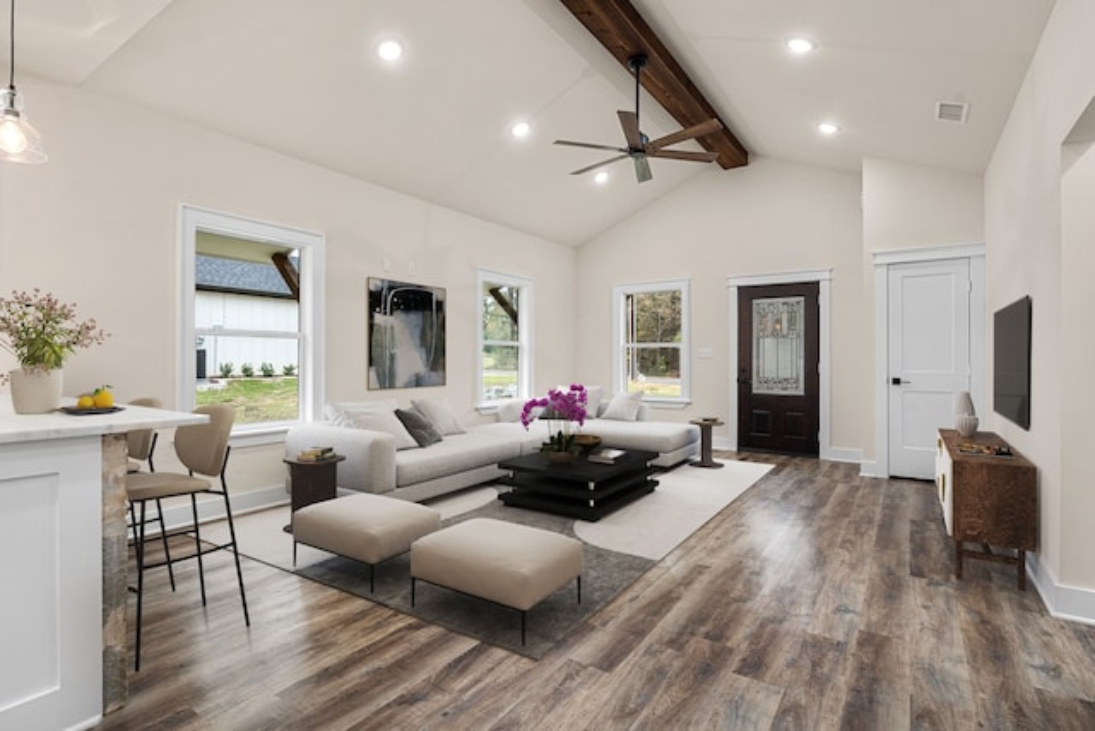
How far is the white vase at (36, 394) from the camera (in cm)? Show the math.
Endpoints: (9, 389), (62, 389)
Actual size ≈ 19.6 cm
Apparent size = 62 - 9 = 53 px
Focal length ≈ 570 px
Depth = focal length · actual size / apparent size = 570 · 19.6 / 53 = 210.8 cm
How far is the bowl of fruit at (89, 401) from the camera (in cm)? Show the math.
Endpoints: (61, 411), (114, 398)
Actual size ≈ 21.1 cm
Apparent size = √((114 - 61)² + (411 - 398)²) = 55 px
Depth = focal length · actual size / apparent size = 570 · 21.1 / 55 = 218.7 cm
